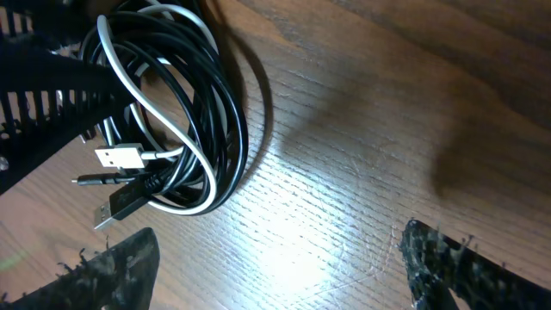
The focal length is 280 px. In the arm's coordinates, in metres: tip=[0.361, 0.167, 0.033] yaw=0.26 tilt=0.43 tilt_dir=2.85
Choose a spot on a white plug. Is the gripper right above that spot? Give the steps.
White plug: at (121, 156)
Where the gripper would land: (306, 209)
Gap right in the picture ≈ -0.098 m
Gap up in the picture ≈ 0.021 m
Picture right, in the arm's axes = (cos(yaw), sin(yaw)) = (cos(0.26), sin(0.26)) = (0.966, 0.257)
Picture up, in the arm's axes = (-sin(yaw), cos(yaw)) = (-0.257, 0.966)
Move = gap right × picture right + gap up × picture up = -0.098 × (0.966, 0.257) + 0.021 × (-0.257, 0.966) = (-0.100, -0.005) m
Target = tip + move = (0.361, 0.167) + (-0.100, -0.005) = (0.261, 0.162) m
Length of the move = √((-0.100)² + (-0.005)²) = 0.100 m
Lined up (within 0.02 m)? 0.100 ≥ 0.02, so no
